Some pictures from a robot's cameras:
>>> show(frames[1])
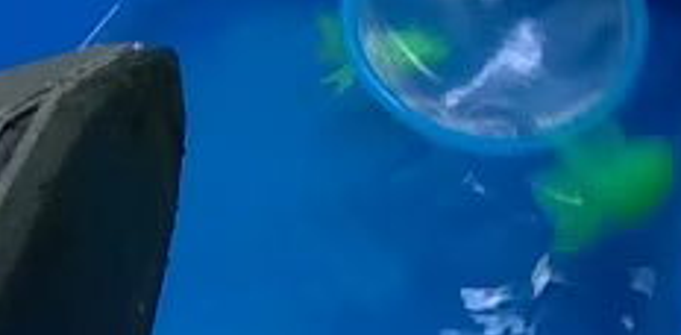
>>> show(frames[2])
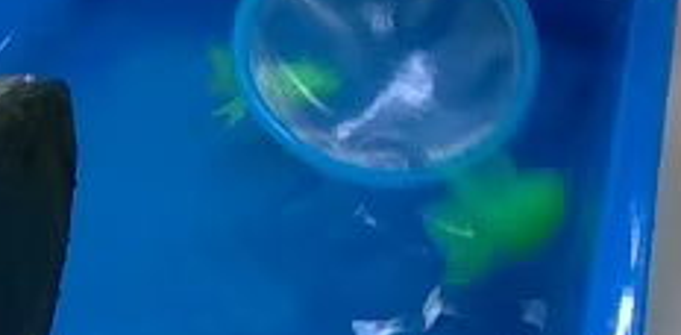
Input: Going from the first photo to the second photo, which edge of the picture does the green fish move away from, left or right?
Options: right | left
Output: right
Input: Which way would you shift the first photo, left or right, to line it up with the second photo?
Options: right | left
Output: left
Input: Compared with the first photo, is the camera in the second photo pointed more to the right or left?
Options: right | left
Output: right
